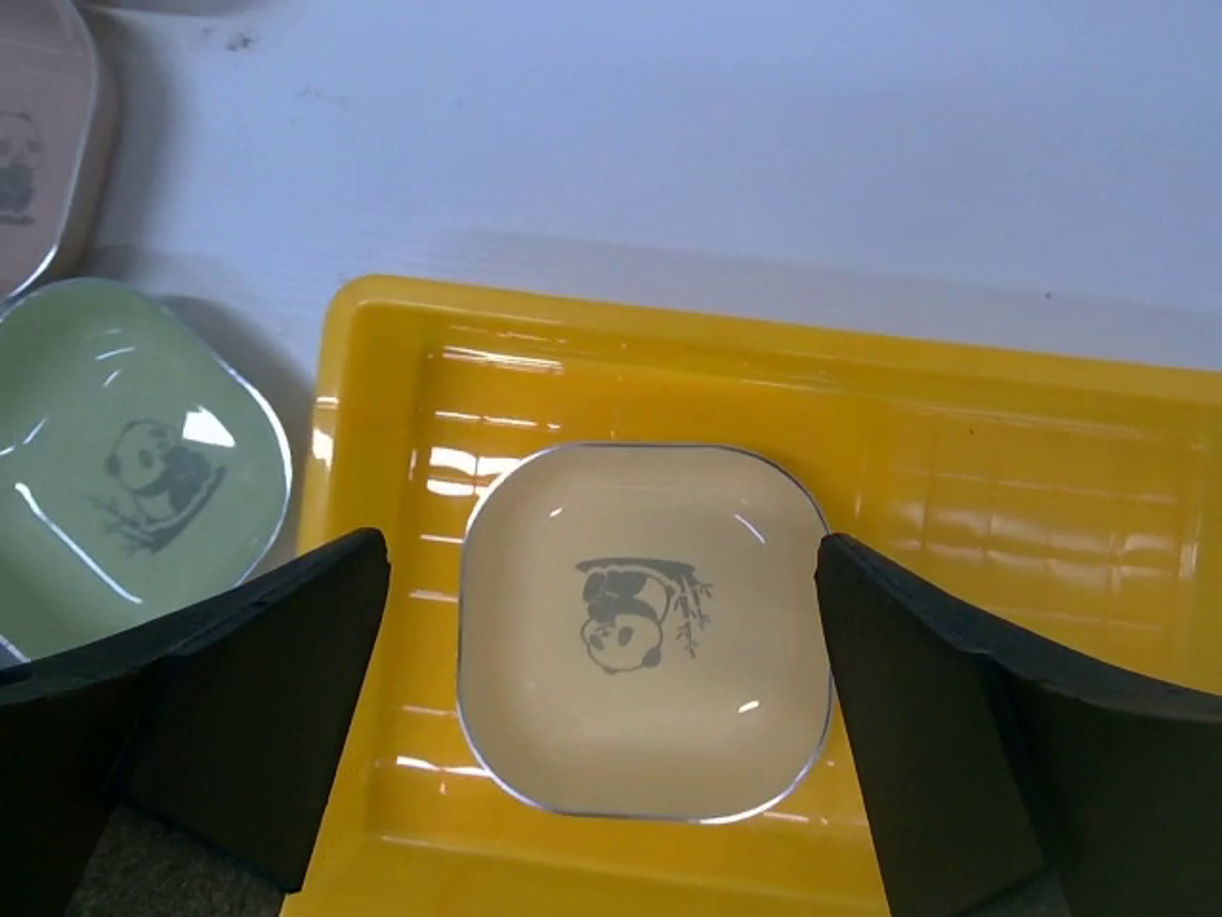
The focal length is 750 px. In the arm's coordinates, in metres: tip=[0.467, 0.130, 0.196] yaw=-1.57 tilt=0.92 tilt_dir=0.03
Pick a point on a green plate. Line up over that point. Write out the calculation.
Green plate: pixel (146, 469)
Where the gripper would land: (632, 519)
Gap right in the image ≈ -0.216 m
Gap up in the image ≈ 0.020 m
Image right, in the arm's axes = (cos(yaw), sin(yaw)) = (cos(-1.57), sin(-1.57)) = (0.001, -1.000)
Image up, in the arm's axes = (-sin(yaw), cos(yaw)) = (1.000, 0.001)
Move = gap right · image right + gap up · image up = -0.216 · (0.001, -1.000) + 0.020 · (1.000, 0.001) = (0.020, 0.216) m
Target = tip + move = (0.467, 0.130) + (0.020, 0.216) = (0.487, 0.346) m
Distance to move = √(0.020² + 0.216²) = 0.217 m
Lined up before the move (within 0.02 m)? 0.217 ≥ 0.02, so no
